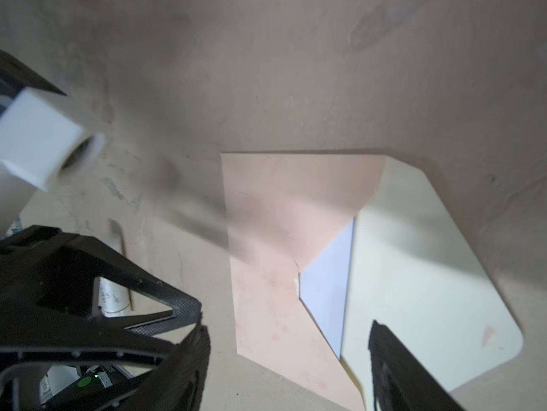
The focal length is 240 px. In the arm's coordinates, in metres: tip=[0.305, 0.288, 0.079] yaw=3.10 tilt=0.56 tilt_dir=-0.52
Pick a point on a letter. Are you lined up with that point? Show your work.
Letter: pixel (326, 290)
Where the gripper would land: (337, 271)
Error right in the image ≈ -0.007 m
Error up in the image ≈ -0.014 m
Image right, in the arm's axes = (cos(yaw), sin(yaw)) = (cos(3.10), sin(3.10)) = (-0.999, 0.042)
Image up, in the arm's axes = (-sin(yaw), cos(yaw)) = (-0.042, -0.999)
Move = error right × image right + error up × image up = -0.007 × (-0.999, 0.042) + (-0.014) × (-0.042, -0.999) = (0.008, 0.014) m
New position = tip + move = (0.305, 0.288) + (0.008, 0.014) = (0.313, 0.302) m
Distance to move = √(0.008² + 0.014²) = 0.016 m
Lined up (within 0.02 m)? 0.016 < 0.02, so yes
